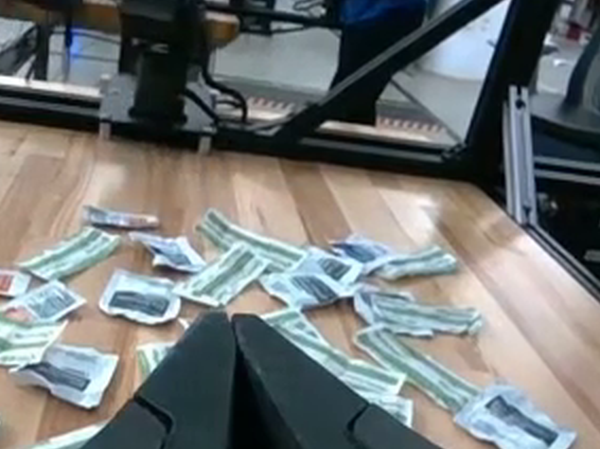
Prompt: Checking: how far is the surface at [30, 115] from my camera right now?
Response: 0.702m

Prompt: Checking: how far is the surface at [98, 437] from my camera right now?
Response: 0.064m

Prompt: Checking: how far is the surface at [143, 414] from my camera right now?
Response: 0.070m

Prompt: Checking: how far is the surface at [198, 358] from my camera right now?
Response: 0.086m

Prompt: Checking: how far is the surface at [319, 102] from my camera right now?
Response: 0.754m

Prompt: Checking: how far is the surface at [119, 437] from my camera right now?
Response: 0.064m

